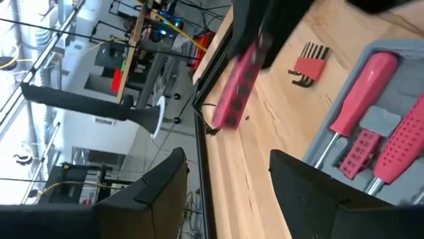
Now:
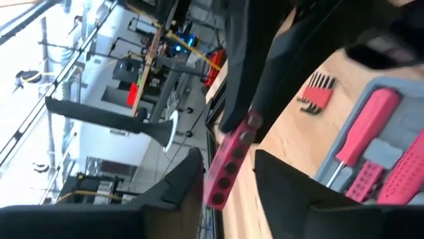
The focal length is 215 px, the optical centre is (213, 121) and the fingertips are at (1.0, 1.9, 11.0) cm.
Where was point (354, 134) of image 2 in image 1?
[349, 103]
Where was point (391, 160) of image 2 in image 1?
[389, 127]
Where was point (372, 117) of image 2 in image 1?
[369, 84]
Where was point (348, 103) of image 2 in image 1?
[343, 72]
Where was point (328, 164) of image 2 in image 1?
[322, 136]
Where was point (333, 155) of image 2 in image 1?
[327, 126]
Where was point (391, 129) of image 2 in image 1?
[389, 94]
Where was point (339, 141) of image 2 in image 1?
[333, 112]
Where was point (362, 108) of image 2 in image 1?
[358, 75]
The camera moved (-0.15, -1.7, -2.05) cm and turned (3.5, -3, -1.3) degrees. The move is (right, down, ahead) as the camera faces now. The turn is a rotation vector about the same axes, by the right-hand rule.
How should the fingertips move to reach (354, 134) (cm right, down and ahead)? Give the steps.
In image 1: (349, 103)
Lens distortion: small
With the camera's turn undone = (349, 103) rotated by (-3.5, 3, 1.3) degrees = (365, 119)
Parallax in y = 119 - 134 = -15 px
Pixels from centre = 119 - 121 = -2 px
Depth = (focal length * move down - pixels from centre * move ahead) / parallax = (215 * (-1.7) - (-2) * (-2.05)) / (-15) = (-365.5 - 4.1) / (-15) = -369.6 / (-15) = 24.6 cm
Right of the camera = (x - centre x) * depth / focal length = (354 - 213) * 24.6 / 215 = 16.1 cm
Down from the camera = (y - centre y) * depth / focal length = (134 - 121) * 24.6 / 215 = 1.5 cm
Offset = (right, down, depth) - fingertips = (16.1, 1.5, 24.6) - (1.0, 1.9, 11.0) = (15.1, -0.4, 13.6) cm
Would the fingertips close on that exact spot? no
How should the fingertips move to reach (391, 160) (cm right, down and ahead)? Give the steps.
In image 1: (389, 127)
Lens distortion: small
With the camera's turn undone = (389, 127) rotated by (-3.5, 3, 1.3) degrees = (409, 145)
Parallax in x = 409 - 391 = 18 px
Pixels from centre = 409 - 213 = 196 px
Depth = (focal length * move right - pixels from centre * move ahead) / parallax = (215 * (-0.15) - 196 * (-2.05)) / 18 = (-32.25 - (-401.8)) / 18 = 369.55 / 18 = 20.5 cm
Right of the camera ~ 17.2 cm
Down from the camera ~ 3.8 cm
Offset = (right, down, depth) - fingertips = (17.2, 3.8, 20.5) - (1.0, 1.9, 11.0) = (16.2, 1.9, 9.5) cm
Would the fingertips close on that exact spot? no
